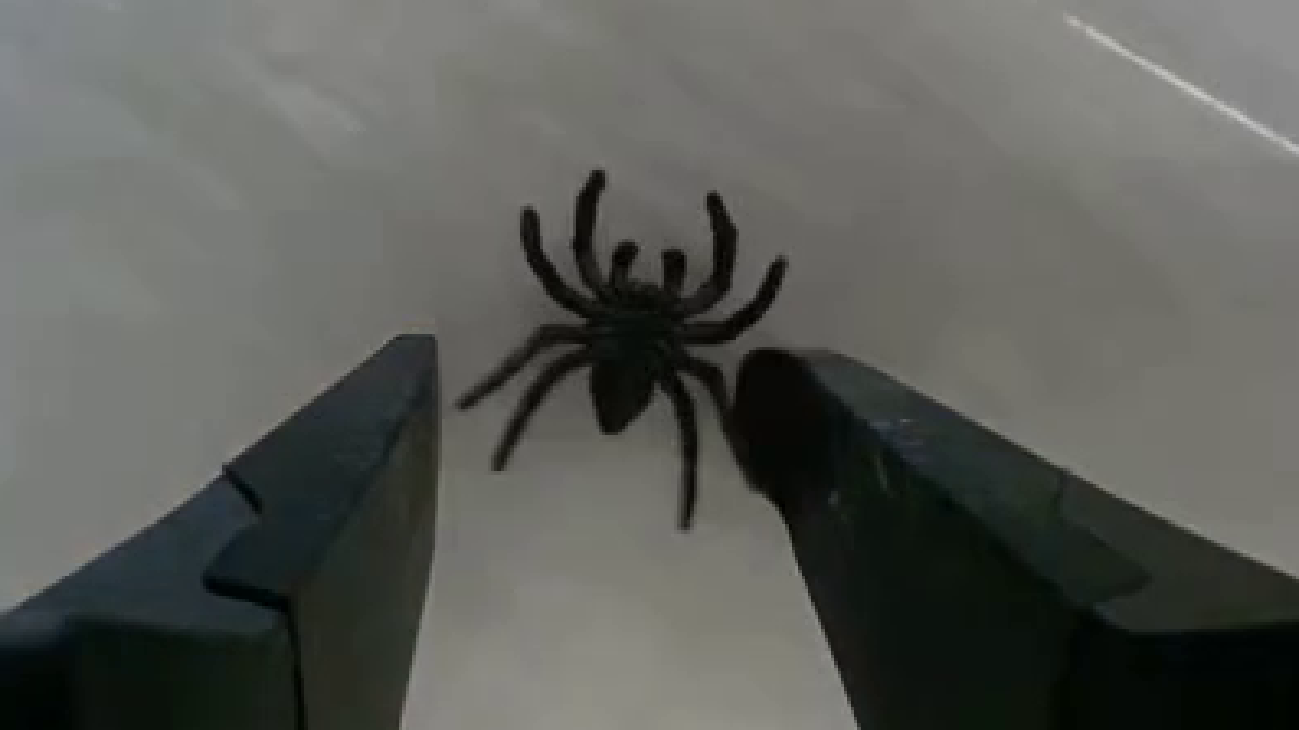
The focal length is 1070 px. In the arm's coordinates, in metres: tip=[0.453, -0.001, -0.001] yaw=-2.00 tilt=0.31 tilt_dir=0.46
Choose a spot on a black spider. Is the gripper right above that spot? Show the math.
Black spider: pixel (626, 328)
Going straight down, the gripper lands at: (639, 404)
Gap right in the image ≈ -0.002 m
Gap up in the image ≈ 0.008 m
Image right, in the arm's axes = (cos(yaw), sin(yaw)) = (cos(-2.00), sin(-2.00)) = (-0.416, -0.909)
Image up, in the arm's axes = (-sin(yaw), cos(yaw)) = (0.909, -0.416)
Move = gap right × image right + gap up × image up = -0.002 × (-0.416, -0.909) + 0.008 × (0.909, -0.416) = (0.008, -0.002) m
Target = tip + move = (0.453, -0.001) + (0.008, -0.002) = (0.461, -0.003) m
Length of the move = √(0.008² + (-0.002)²) = 0.008 m
Lined up (within 0.02 m)? 0.008 < 0.02, so yes
